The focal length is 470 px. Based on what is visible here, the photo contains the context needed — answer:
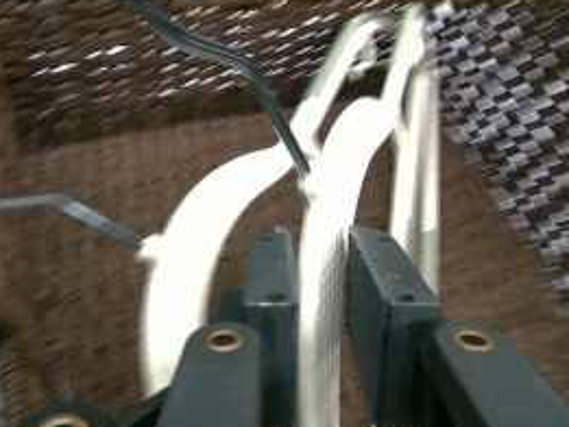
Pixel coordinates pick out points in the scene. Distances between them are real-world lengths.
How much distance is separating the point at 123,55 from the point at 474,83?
19.8 centimetres

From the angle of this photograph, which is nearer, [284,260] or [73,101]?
[284,260]

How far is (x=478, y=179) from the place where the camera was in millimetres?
290

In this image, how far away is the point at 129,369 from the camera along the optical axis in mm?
195

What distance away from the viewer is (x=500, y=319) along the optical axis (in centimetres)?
24.2

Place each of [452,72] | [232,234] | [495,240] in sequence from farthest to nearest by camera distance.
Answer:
1. [452,72]
2. [495,240]
3. [232,234]

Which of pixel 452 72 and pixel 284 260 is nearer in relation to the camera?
pixel 284 260

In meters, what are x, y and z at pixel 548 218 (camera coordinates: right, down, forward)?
(0.142, 0.003, 0.254)

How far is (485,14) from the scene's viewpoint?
0.263 m

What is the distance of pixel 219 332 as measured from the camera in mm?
72

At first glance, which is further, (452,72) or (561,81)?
(452,72)

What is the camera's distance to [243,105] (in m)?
0.288

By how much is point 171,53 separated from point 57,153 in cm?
8.0

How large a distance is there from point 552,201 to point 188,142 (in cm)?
19.8

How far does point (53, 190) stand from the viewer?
0.774 ft

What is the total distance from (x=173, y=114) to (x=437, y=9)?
0.565 feet

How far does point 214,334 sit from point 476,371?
0.037 m

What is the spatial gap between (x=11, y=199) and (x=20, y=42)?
0.076 m

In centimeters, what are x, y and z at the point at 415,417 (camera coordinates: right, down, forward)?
(2.2, 3.4, 7.7)

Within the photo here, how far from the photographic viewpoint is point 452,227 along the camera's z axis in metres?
0.268

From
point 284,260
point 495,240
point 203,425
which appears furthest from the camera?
point 495,240

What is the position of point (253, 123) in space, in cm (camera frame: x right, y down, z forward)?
(-1.8, -5.3, 28.2)

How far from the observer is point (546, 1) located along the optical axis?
23.0 cm
